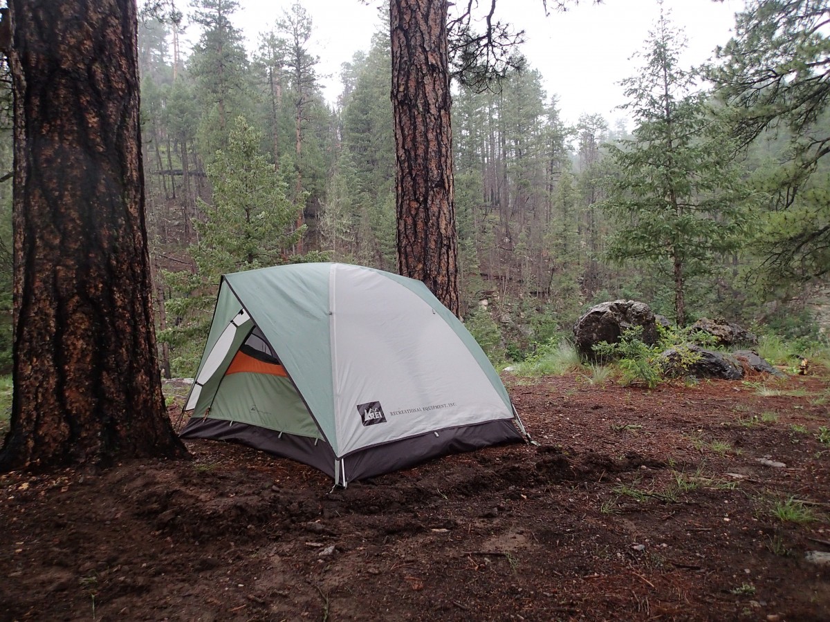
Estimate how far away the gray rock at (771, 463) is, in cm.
297.7
